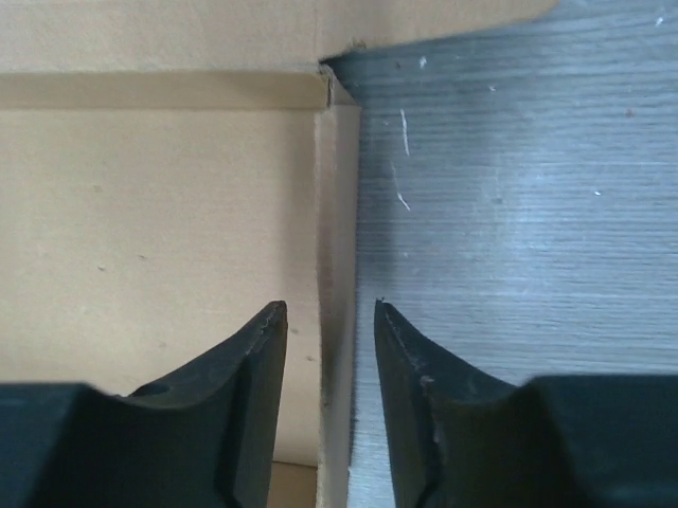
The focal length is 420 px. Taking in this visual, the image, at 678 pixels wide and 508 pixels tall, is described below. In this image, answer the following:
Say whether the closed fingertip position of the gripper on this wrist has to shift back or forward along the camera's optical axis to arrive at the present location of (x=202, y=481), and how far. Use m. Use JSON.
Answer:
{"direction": "back", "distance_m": 0.086}

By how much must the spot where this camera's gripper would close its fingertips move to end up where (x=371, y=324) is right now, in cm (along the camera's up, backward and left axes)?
(-1.1, -3.6, -1.9)

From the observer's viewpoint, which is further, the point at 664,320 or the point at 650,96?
the point at 664,320

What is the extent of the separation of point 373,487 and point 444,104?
189 millimetres

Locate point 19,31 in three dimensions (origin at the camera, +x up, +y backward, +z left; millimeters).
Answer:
(91, -164, 125)

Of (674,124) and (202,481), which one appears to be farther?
(674,124)

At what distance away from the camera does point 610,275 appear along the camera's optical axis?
0.534 feet

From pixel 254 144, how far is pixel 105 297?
108 millimetres

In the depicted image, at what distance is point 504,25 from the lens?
14.1cm

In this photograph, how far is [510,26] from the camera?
0.140m

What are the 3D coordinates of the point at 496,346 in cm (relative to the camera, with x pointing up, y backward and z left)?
(-3.8, -18.0, -7.1)

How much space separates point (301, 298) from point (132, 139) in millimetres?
97

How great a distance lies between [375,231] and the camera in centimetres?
17.1

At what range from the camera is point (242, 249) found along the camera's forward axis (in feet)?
0.591

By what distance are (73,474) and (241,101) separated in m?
0.143

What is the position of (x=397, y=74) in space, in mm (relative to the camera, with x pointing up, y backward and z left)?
(67, -150, -23)

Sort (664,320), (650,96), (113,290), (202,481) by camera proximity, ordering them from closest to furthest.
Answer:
(202,481) < (650,96) < (664,320) < (113,290)

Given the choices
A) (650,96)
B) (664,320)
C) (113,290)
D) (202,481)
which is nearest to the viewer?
(202,481)

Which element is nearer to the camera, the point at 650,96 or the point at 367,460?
the point at 650,96

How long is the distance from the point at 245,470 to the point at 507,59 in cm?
15.0

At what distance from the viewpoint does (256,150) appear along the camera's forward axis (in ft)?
0.542

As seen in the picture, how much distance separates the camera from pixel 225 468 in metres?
0.069

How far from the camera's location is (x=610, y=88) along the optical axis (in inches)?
5.59

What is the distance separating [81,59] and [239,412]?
161 mm

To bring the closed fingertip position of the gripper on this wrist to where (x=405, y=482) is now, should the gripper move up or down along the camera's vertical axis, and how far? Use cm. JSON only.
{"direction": "down", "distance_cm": 2.9}

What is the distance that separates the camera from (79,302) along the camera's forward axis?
0.203m

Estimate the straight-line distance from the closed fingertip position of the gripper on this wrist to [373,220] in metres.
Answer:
0.043
